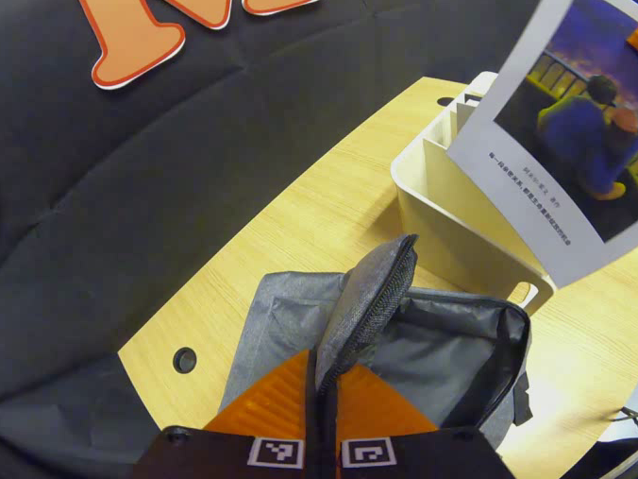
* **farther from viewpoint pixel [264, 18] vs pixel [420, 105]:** pixel [420, 105]
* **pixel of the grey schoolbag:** [437, 353]
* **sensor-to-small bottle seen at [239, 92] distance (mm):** not in the image
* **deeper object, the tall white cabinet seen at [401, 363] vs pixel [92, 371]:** not in view
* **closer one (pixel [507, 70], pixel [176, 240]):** pixel [507, 70]
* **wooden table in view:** true
